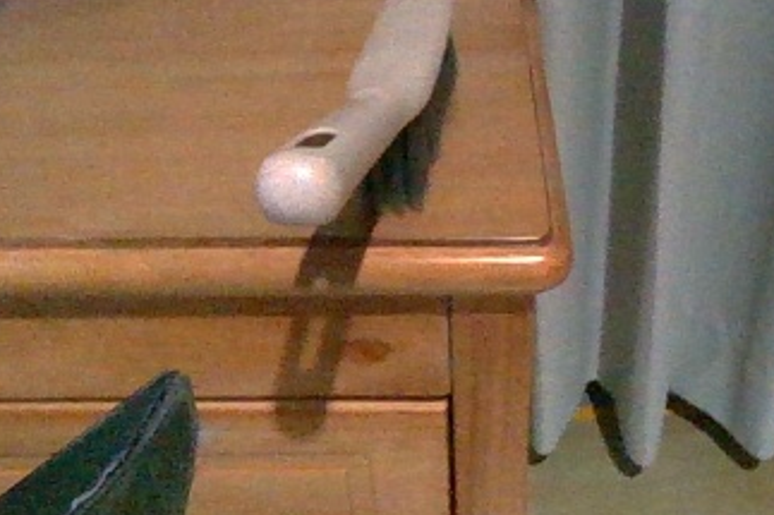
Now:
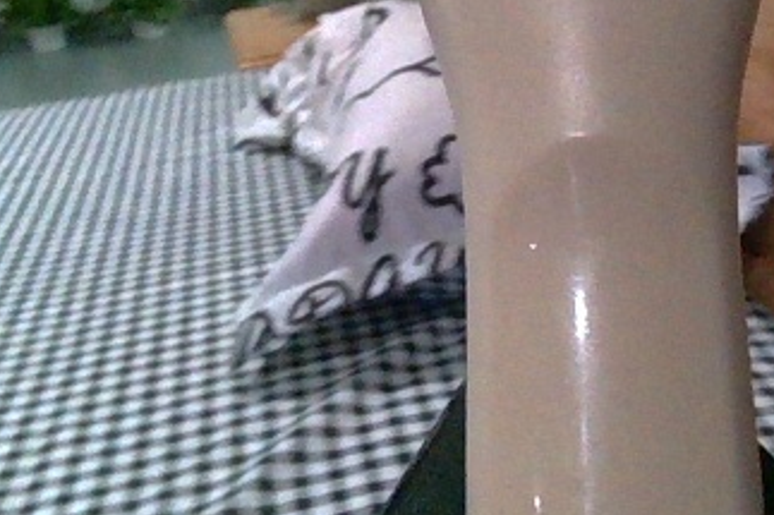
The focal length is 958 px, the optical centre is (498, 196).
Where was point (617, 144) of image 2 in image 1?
moved
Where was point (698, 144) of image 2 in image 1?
moved
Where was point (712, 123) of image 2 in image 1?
moved
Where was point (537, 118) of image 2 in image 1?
moved
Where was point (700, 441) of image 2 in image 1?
moved
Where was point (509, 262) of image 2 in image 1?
moved
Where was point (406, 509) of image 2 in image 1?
on the gripper
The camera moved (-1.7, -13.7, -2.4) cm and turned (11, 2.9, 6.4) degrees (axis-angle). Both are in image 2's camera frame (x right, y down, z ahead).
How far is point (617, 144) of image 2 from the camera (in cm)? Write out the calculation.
Same point in image 1: it moved, so can't triangulate
Depth by eye ≈ 7.8 cm
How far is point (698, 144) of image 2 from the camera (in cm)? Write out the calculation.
Same point in image 1: it moved, so can't triangulate
Depth by eye ≈ 8.0 cm
